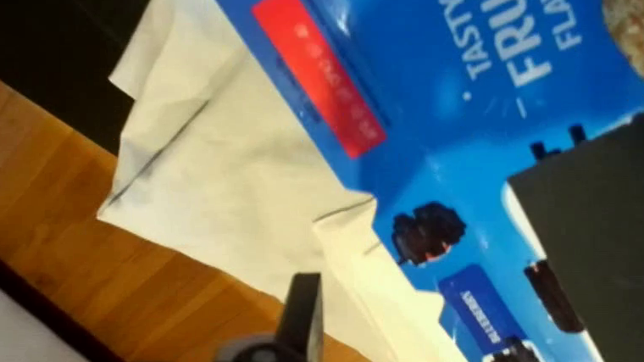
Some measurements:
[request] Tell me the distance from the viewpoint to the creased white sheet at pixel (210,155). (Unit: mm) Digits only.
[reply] 264
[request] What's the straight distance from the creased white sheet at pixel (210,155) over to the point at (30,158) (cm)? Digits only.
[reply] 127.6
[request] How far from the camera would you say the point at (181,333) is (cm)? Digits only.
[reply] 156.2
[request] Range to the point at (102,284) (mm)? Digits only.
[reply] 1546
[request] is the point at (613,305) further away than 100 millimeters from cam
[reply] yes
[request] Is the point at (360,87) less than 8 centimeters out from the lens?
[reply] no
